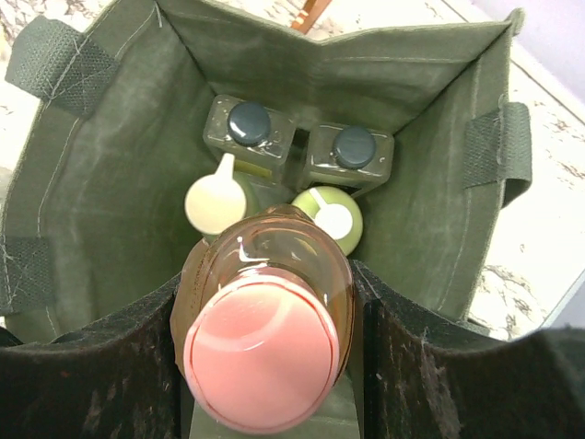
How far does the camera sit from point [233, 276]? 98 millimeters
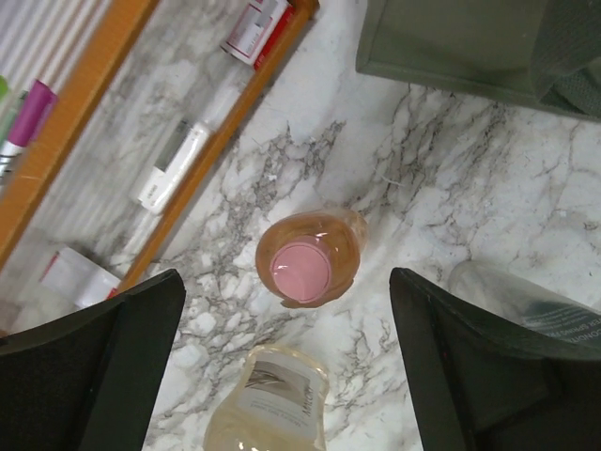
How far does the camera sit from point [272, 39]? 351 millimeters
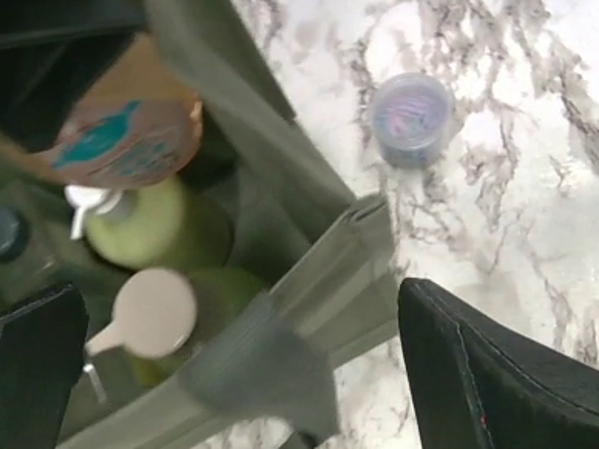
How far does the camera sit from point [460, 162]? 490 millimeters
